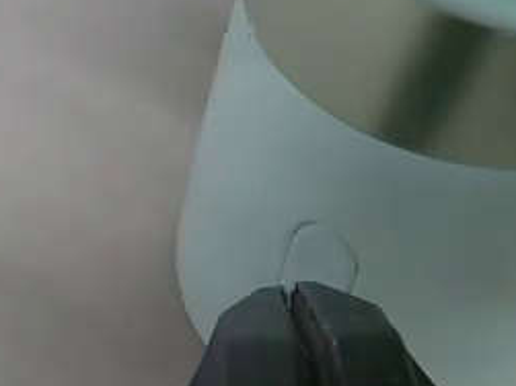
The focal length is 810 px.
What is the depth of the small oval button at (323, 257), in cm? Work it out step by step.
Physical span ≈ 1.0 cm
Edges: (287, 256), (355, 258)
Apparent span = √((355 − 287)² + (258 − 256)²) = 68 px
Depth = focal length × physical span / apparent span = 810 × 1.0 / 68 = 11.9 cm
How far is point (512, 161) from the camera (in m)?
0.099
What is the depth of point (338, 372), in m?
0.075
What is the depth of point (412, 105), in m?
0.097
